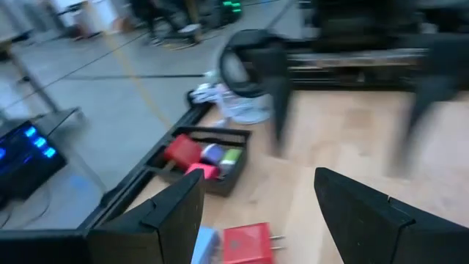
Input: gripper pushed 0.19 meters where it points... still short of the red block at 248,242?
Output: No
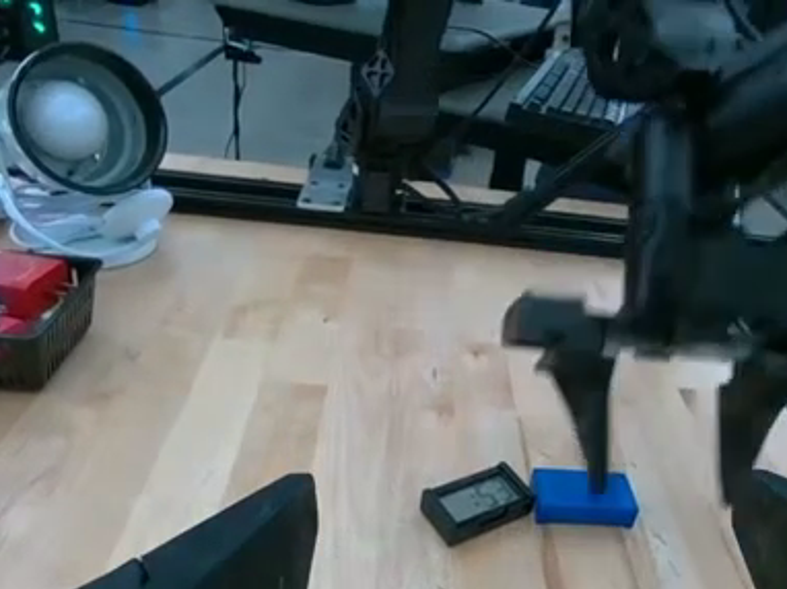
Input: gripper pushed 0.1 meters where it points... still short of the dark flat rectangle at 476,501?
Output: Yes
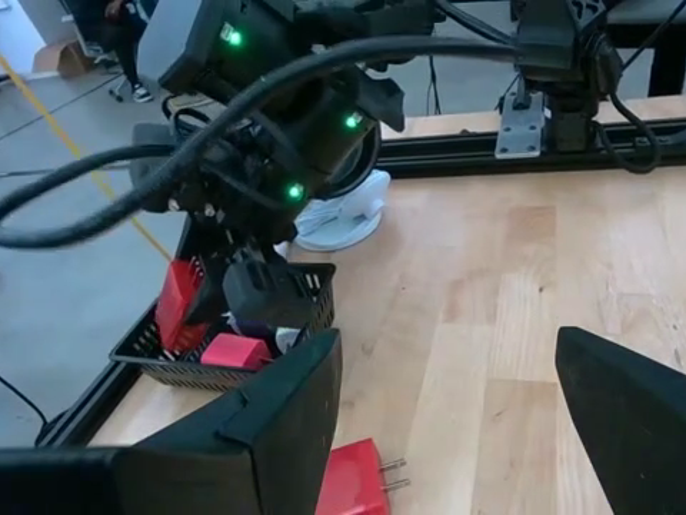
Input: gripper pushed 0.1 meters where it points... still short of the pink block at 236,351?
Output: Yes
